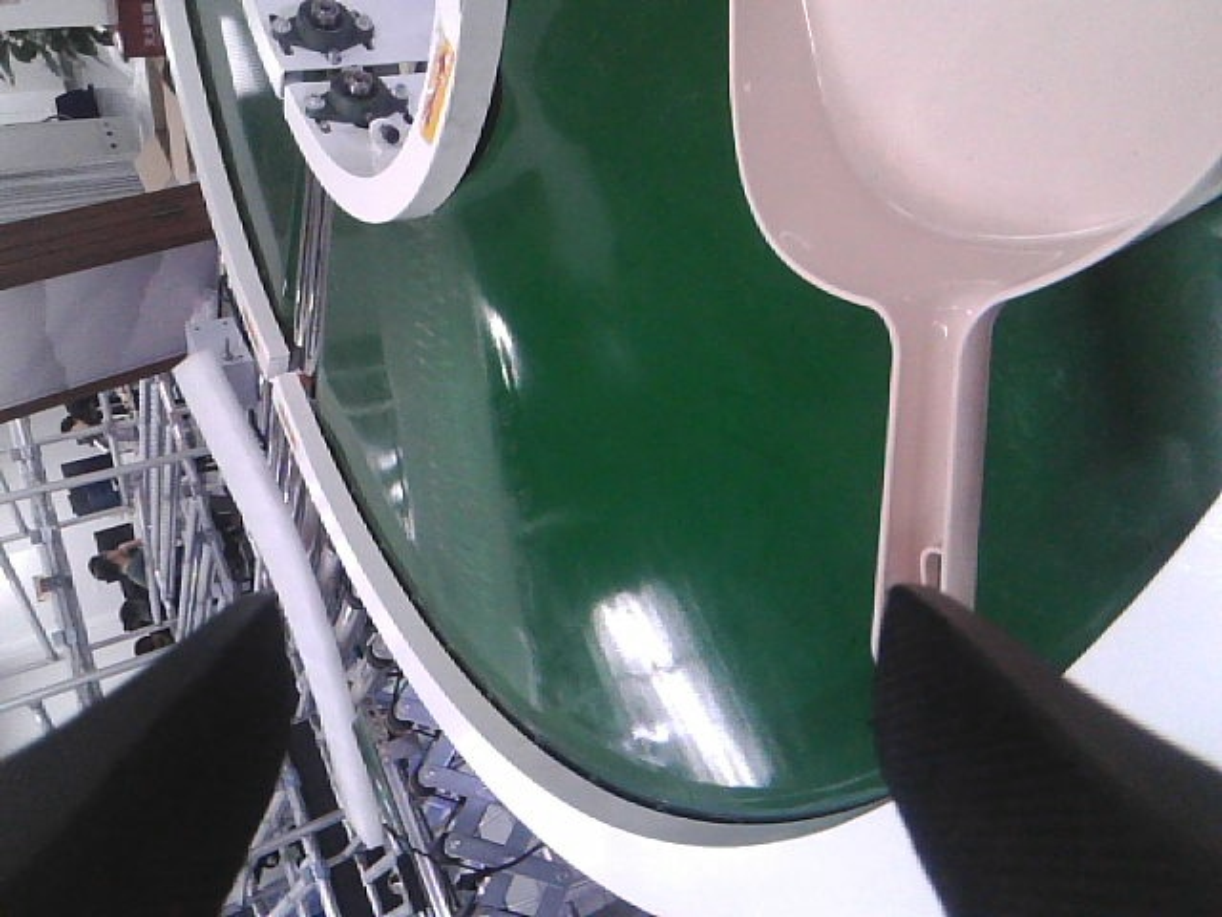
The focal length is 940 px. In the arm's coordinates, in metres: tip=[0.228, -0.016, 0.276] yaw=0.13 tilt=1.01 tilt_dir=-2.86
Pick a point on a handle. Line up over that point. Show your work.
Handle: pixel (940, 342)
Spot straight below the gripper: right of the picture
Offset right in the picture ≈ -0.095 m
Offset up in the picture ≈ -0.041 m
Picture right, in the arm's axes = (cos(yaw), sin(yaw)) = (cos(0.13), sin(0.13)) = (0.992, 0.130)
Picture up, in the arm's axes = (-sin(yaw), cos(yaw)) = (-0.130, 0.992)
Move = offset right × picture right + offset up × picture up = -0.095 × (0.992, 0.130) + (-0.041) × (-0.130, 0.992) = (-0.089, -0.053) m
Goal = tip + move = (0.228, -0.016) + (-0.089, -0.053) = (0.139, -0.069) m
Length of the move = √((-0.089)² + (-0.053)²) = 0.104 m
Lined up already (within 0.02 m)? 0.104 ≥ 0.02, so no
